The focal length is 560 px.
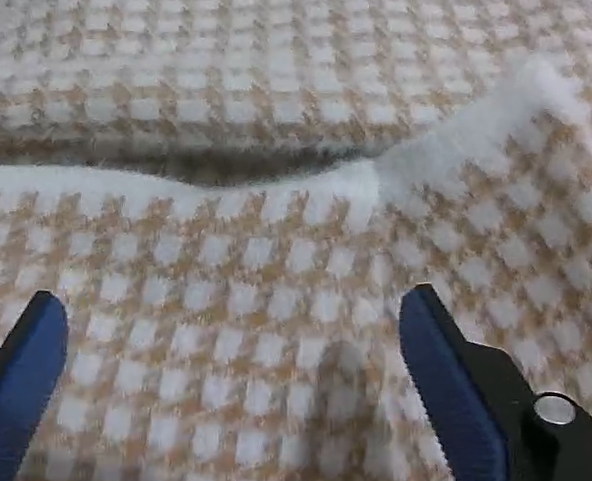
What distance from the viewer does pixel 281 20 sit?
0.18 m

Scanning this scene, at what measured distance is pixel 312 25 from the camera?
0.568 feet

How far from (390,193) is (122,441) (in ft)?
0.31

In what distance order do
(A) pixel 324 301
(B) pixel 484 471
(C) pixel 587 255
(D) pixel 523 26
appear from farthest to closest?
(D) pixel 523 26, (A) pixel 324 301, (C) pixel 587 255, (B) pixel 484 471

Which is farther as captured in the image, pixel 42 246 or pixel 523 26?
pixel 523 26

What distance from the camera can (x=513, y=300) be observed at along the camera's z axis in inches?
5.03

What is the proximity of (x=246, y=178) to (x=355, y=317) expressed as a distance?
0.164 ft

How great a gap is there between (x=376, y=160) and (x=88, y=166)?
83 millimetres

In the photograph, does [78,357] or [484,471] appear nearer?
[484,471]

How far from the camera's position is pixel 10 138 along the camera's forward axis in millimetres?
153

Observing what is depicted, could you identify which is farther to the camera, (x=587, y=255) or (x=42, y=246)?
(x=42, y=246)

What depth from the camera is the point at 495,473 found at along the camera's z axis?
72 mm

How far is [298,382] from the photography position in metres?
0.13

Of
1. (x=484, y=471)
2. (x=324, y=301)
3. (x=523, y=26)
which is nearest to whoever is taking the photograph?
(x=484, y=471)

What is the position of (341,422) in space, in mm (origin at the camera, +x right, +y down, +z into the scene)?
(12, 44, 131)

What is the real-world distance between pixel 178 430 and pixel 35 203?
0.07 m

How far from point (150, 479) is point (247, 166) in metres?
0.09

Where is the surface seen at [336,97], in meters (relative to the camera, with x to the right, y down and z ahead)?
(0.012, -0.040, 0.152)

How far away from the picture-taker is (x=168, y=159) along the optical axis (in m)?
0.16

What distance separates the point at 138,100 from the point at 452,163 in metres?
0.09

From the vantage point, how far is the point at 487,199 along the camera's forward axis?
137 millimetres

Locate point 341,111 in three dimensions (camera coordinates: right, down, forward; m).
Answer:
(0.013, -0.035, 0.150)

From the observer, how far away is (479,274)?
133 mm
